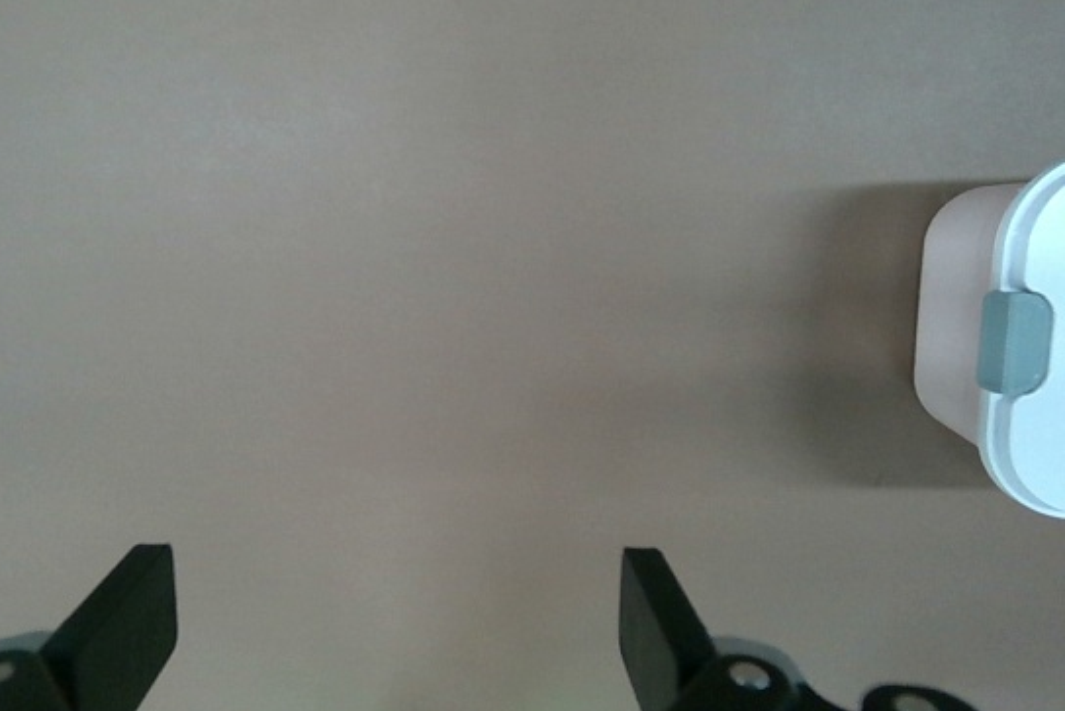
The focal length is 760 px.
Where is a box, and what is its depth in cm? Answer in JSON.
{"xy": [1007, 343], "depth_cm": 47.1}
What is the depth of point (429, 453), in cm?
66.8
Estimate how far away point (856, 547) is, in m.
0.658
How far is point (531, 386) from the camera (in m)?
0.654
